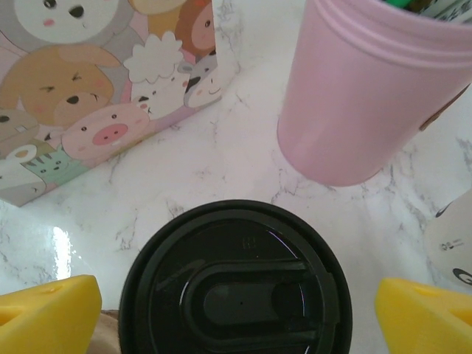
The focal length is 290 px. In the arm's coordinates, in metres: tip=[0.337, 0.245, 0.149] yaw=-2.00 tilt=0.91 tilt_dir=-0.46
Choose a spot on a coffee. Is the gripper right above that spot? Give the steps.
Coffee: at (234, 284)
Going straight down, the gripper lands at: (236, 293)
Error right in the picture ≈ 0.000 m
Error up in the picture ≈ 0.003 m
Picture right, in the arm's axes = (cos(yaw), sin(yaw)) = (cos(-2.00), sin(-2.00)) = (-0.416, -0.909)
Picture up, in the arm's axes = (-sin(yaw), cos(yaw)) = (0.909, -0.416)
Move = error right × picture right + error up × picture up = 0.000 × (-0.416, -0.909) + 0.003 × (0.909, -0.416) = (0.003, -0.001) m
Target = tip + move = (0.337, 0.245) + (0.003, -0.001) = (0.340, 0.244) m
Length of the move = √(0.003² + (-0.001)²) = 0.003 m
Lined up (within 0.02 m)? 0.003 < 0.02, so yes
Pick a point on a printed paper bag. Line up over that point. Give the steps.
Printed paper bag: at (88, 88)
Going straight down, the gripper lands at: (236, 293)
Error right in the picture ≈ -0.095 m
Error up in the picture ≈ 0.125 m
Picture right, in the arm's axes = (cos(yaw), sin(yaw)) = (cos(-2.00), sin(-2.00)) = (-0.416, -0.909)
Picture up, in the arm's axes = (-sin(yaw), cos(yaw)) = (0.909, -0.416)
Move = error right × picture right + error up × picture up = -0.095 × (-0.416, -0.909) + 0.125 × (0.909, -0.416) = (0.153, 0.034) m
Target = tip + move = (0.337, 0.245) + (0.153, 0.034) = (0.490, 0.279) m
Length of the move = √(0.153² + 0.034²) = 0.157 m
Lined up before moving (within 0.02 m)? 0.157 ≥ 0.02, so no
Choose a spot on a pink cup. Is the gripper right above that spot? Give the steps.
Pink cup: at (369, 96)
Going straight down, the gripper lands at: (236, 293)
Error right in the picture ≈ 0.072 m
Error up in the picture ≈ 0.101 m
Picture right, in the arm's axes = (cos(yaw), sin(yaw)) = (cos(-2.00), sin(-2.00)) = (-0.416, -0.909)
Picture up, in the arm's axes = (-sin(yaw), cos(yaw)) = (0.909, -0.416)
Move = error right × picture right + error up × picture up = 0.072 × (-0.416, -0.909) + 0.101 × (0.909, -0.416) = (0.062, -0.107) m
Target = tip + move = (0.337, 0.245) + (0.062, -0.107) = (0.399, 0.138) m
Length of the move = √(0.062² + (-0.107)²) = 0.124 m
Lined up (within 0.02 m)? 0.124 ≥ 0.02, so no
